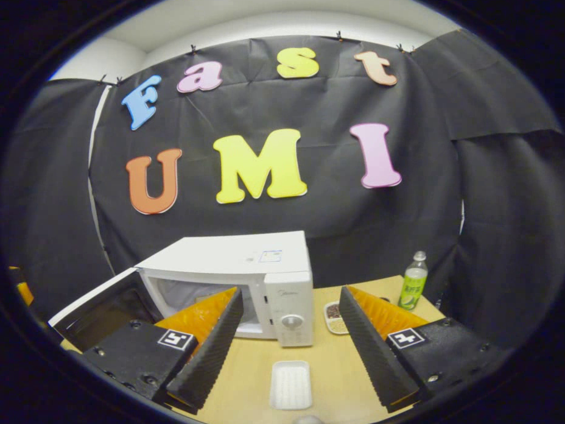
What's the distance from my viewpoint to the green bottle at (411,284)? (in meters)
0.381
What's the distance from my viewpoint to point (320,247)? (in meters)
0.738
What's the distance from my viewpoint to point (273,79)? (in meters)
0.667
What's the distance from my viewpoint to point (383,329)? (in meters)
0.077
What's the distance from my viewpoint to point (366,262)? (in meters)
0.727
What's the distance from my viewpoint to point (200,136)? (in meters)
0.721
